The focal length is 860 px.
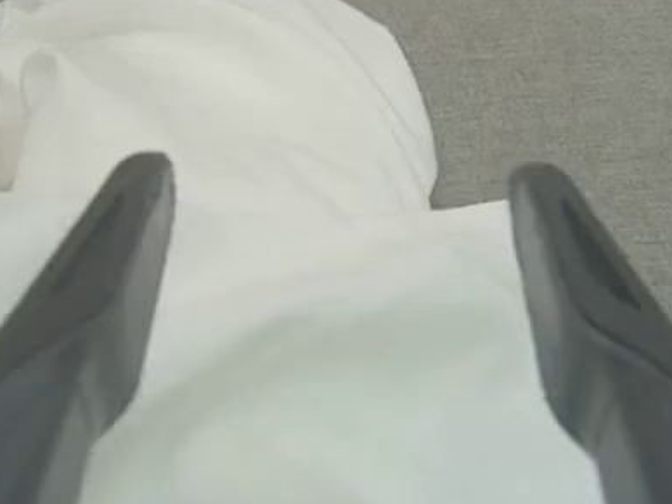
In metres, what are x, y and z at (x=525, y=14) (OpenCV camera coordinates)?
(0.071, -0.088, 0.309)

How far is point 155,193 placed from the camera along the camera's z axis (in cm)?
10.3

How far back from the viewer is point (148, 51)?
23.5 cm

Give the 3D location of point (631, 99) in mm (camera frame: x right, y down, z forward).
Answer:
(95, -49, 273)

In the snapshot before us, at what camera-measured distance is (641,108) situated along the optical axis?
27.1 centimetres

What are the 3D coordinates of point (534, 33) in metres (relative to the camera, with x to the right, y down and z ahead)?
(0.072, -0.078, 0.301)

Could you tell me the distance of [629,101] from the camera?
0.27 meters

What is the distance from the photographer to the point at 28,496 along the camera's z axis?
0.07 metres

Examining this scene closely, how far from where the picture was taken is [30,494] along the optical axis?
0.07 meters

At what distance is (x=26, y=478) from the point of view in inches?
2.83

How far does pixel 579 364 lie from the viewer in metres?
0.09

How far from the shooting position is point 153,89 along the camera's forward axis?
22.8cm
